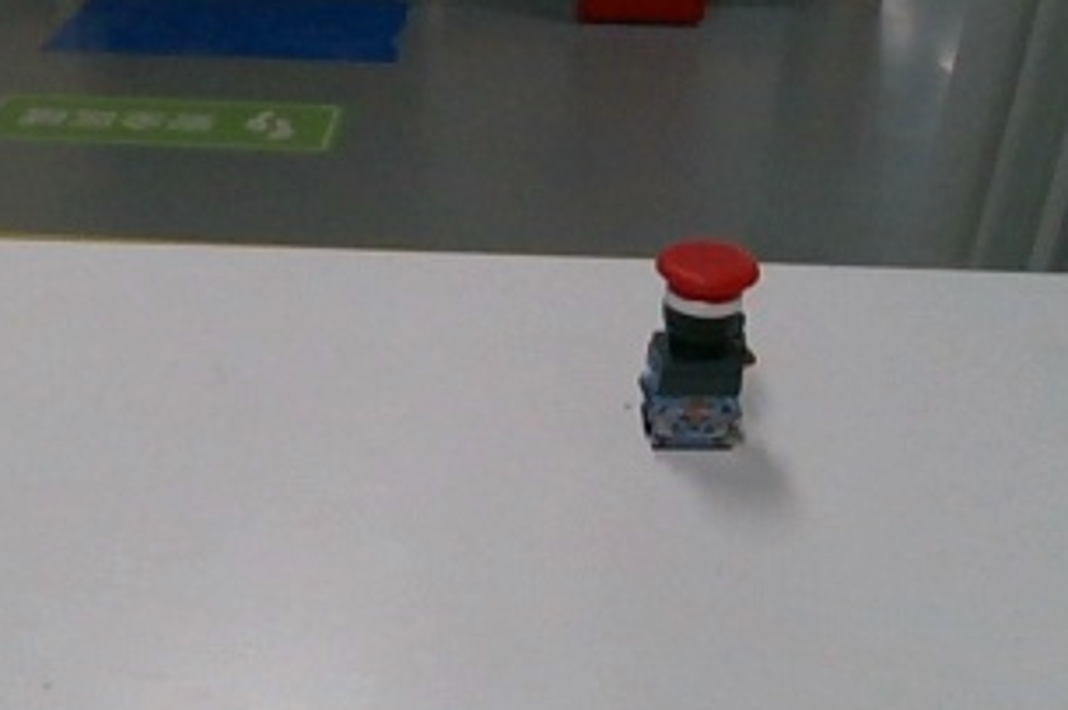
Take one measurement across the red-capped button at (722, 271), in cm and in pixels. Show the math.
True size: about 3.5 cm
Edge pixels: (660, 271), (758, 271)
Size in pixels = 758 - 660 = 98 px
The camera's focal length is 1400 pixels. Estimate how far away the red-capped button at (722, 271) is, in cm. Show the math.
Distance from the camera = focal length * true size / size in pixels = 1400 * 3.5 / 98 = 50.0 cm
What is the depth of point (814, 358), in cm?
59.6
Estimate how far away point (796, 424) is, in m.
0.553
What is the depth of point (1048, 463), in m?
0.532
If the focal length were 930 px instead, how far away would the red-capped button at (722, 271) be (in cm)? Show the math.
Distance from the camera = focal length * true size / size in pixels = 930 * 3.5 / 98 = 33.2 cm
